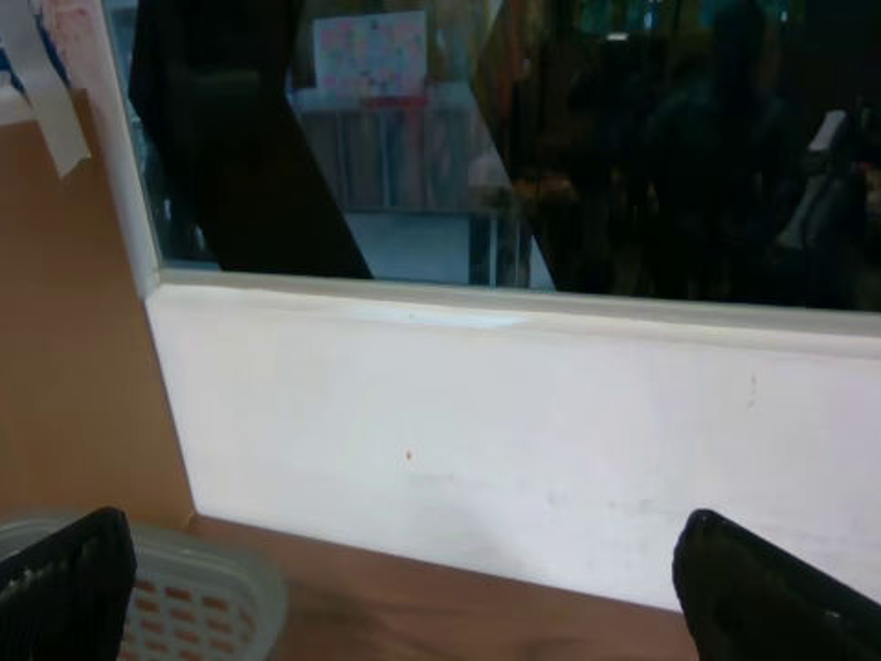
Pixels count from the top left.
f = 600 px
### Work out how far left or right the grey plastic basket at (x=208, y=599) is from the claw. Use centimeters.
From here, 14.9 cm to the left.

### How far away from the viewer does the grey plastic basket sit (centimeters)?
Approximately 46.4 cm.

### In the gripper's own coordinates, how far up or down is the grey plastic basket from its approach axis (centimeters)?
Jog 32.0 cm down.

